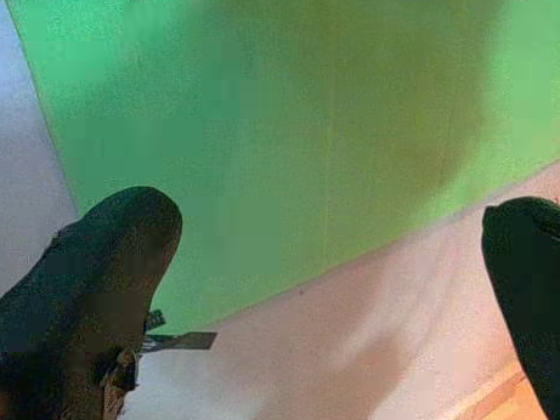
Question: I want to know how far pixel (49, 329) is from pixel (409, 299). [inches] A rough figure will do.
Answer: 20 in.

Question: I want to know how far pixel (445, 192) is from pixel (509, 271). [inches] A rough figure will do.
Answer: 15 in.

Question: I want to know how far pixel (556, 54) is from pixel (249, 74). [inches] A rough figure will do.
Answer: 12 in.

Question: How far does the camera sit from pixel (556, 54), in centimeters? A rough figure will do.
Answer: 43 cm.

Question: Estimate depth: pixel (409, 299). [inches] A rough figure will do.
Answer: 21 in.

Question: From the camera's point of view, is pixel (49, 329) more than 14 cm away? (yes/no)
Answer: No.

